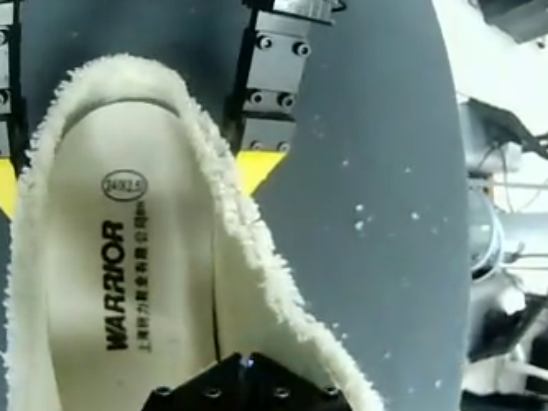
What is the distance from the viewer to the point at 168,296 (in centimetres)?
12.5

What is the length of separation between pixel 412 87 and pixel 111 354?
0.237 m

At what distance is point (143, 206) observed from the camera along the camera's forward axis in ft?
0.401

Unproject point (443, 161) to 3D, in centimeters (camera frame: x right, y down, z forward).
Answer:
(12.1, -3.3, 22.7)

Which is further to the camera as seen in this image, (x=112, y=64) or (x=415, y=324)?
(x=415, y=324)

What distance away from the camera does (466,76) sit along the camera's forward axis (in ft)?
4.710

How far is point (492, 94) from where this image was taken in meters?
1.533

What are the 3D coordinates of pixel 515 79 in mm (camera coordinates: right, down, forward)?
(1524, -826, 1696)

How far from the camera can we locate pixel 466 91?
1.417 metres

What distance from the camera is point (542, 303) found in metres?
0.849

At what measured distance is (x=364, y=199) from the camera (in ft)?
0.639

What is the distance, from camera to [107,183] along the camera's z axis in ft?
0.384

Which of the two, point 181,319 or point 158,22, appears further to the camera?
point 158,22

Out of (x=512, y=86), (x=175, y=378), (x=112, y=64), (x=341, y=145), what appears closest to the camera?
(x=112, y=64)

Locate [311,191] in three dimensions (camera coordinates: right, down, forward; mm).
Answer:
(20, -7, 182)

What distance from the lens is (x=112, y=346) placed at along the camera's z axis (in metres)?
0.115

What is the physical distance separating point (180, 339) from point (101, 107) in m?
0.095

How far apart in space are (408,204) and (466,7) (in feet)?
6.743

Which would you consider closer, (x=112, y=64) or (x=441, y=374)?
(x=112, y=64)

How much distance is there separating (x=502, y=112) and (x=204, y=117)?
1052mm

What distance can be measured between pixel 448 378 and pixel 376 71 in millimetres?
231

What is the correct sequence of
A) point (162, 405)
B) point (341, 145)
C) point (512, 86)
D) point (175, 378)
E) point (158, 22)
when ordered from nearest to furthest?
1. point (162, 405)
2. point (175, 378)
3. point (158, 22)
4. point (341, 145)
5. point (512, 86)

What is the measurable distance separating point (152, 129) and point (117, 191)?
27 millimetres
